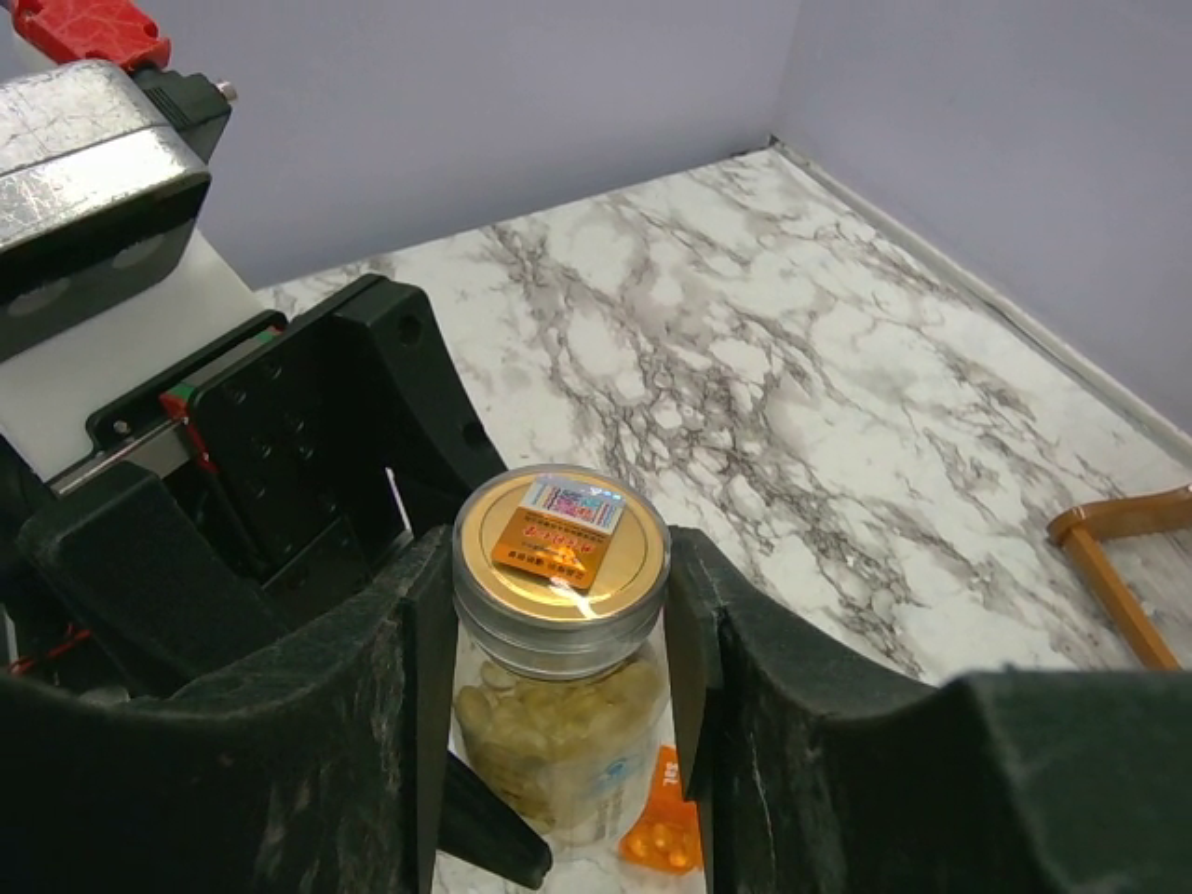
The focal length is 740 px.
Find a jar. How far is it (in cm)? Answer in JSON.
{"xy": [561, 669], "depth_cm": 12.7}
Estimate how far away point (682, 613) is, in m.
0.119
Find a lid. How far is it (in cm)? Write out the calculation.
Position in the image: (548, 628)
Opposite edges: (455, 571), (667, 571)
Apparent size = 667 - 455 = 212 px
True size ≈ 3.7 cm
Distance from the camera = focal length · true size / apparent size = 740 · 3.7 / 212 = 12.9 cm
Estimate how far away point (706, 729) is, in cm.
10.0
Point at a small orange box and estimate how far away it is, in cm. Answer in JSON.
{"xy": [663, 839], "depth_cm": 37.1}
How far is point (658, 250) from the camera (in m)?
0.706
